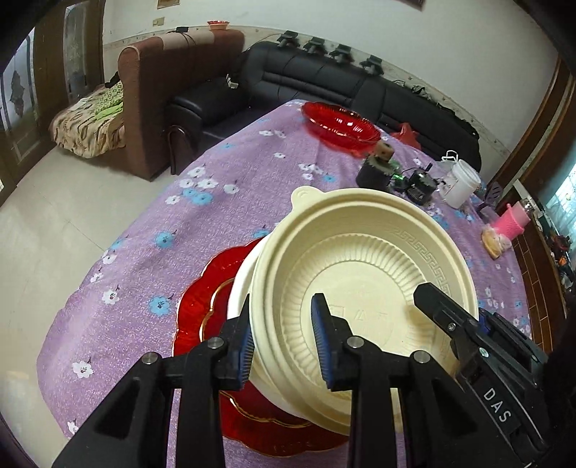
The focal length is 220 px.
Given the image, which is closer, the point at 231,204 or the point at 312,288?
the point at 312,288

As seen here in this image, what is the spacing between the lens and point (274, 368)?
82 millimetres

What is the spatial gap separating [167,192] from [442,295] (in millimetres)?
322

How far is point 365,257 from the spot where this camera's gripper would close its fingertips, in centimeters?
6.7

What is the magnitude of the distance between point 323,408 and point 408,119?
1527 mm

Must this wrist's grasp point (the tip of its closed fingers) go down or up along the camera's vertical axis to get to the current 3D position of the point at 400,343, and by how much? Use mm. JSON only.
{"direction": "down", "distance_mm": 37}

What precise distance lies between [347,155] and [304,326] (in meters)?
0.41

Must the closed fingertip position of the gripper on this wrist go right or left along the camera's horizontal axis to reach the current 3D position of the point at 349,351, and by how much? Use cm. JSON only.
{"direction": "right", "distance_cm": 2.3}

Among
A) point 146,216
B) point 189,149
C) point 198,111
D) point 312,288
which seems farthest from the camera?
point 189,149

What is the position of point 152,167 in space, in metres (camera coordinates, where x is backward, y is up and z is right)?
(-1.179, 0.478, -0.861)

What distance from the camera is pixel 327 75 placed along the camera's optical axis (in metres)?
1.06

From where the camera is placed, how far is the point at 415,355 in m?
0.07

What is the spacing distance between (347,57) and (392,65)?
32.4 centimetres

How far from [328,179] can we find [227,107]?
107.0 cm

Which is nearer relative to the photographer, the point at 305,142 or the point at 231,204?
the point at 231,204

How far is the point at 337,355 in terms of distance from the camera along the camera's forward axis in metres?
0.07

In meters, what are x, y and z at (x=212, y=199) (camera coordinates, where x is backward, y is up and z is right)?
(-0.274, 0.056, -0.097)

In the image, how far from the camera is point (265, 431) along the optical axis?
125 millimetres

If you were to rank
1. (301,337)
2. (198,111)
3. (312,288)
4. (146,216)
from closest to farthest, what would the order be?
(301,337), (312,288), (146,216), (198,111)

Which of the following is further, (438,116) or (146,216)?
(438,116)

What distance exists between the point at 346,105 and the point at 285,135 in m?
1.04

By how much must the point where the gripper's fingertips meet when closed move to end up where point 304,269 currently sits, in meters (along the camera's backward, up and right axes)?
(-0.009, 0.017, 0.011)

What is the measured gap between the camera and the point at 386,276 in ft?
0.50

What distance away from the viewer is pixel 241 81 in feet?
3.89

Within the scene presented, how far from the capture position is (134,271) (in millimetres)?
195

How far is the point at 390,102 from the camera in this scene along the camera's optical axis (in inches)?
42.16

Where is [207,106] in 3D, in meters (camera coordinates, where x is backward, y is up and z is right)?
(-0.969, 0.727, -0.427)
